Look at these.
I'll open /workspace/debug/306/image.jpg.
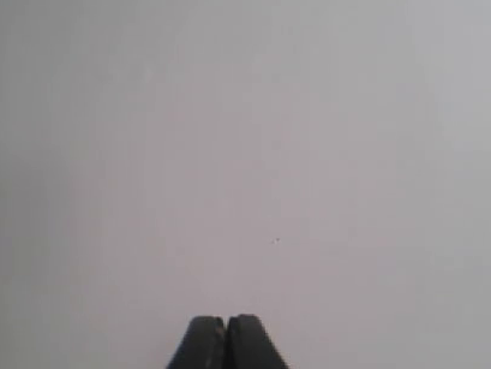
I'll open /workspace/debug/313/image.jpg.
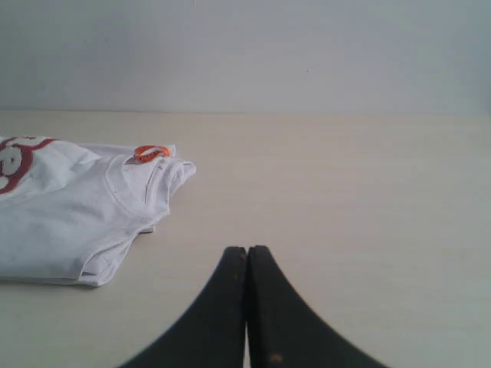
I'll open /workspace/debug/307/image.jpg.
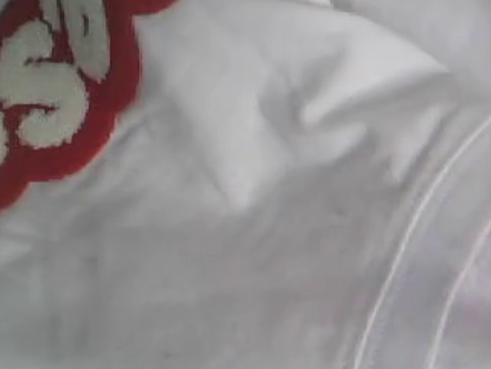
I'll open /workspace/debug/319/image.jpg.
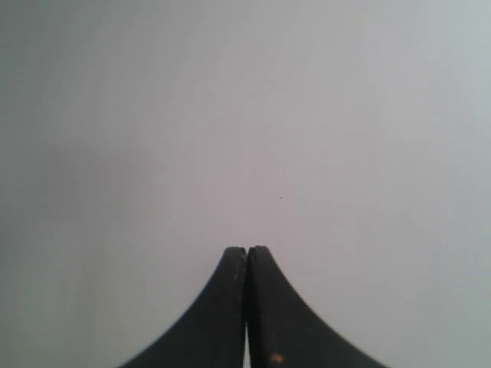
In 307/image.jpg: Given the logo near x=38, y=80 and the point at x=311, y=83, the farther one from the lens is the logo near x=38, y=80.
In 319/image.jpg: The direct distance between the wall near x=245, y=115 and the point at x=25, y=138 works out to 36.1cm.
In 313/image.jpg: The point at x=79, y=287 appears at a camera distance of 35.0cm.
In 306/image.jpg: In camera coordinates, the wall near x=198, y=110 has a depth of 62.0cm.
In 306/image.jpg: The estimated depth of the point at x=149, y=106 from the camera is 62.8cm.
